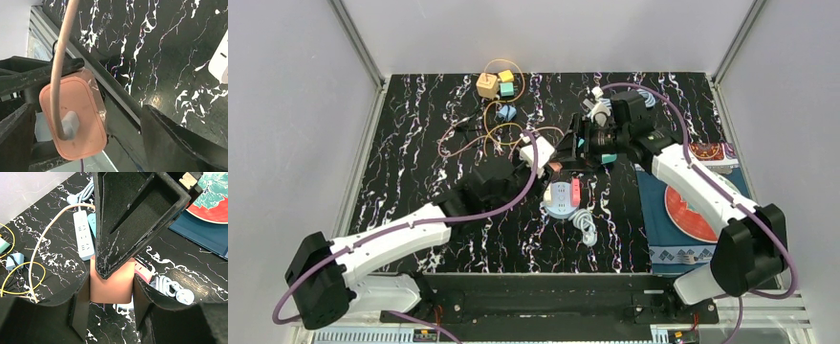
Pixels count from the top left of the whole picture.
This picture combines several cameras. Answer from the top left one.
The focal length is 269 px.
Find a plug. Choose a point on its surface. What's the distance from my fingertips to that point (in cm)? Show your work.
Where the fingertips would meet: pixel (87, 106), depth: about 14.9 cm
Plug: pixel (72, 119), depth: about 13.7 cm
Forward = object depth - fingertip depth = 13.7 - 14.9 = -1.2 cm
Right of the fingertips: about -0.7 cm
Down from the fingertips: about 0.5 cm
Straight-line distance = sqrt(forward^2 + right^2 + down^2) = sqrt((-1.2)^2 + (-0.7)^2 + 0.5^2) = 1.5 cm
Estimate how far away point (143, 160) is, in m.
0.47
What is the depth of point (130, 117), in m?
0.48
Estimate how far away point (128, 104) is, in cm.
48.4
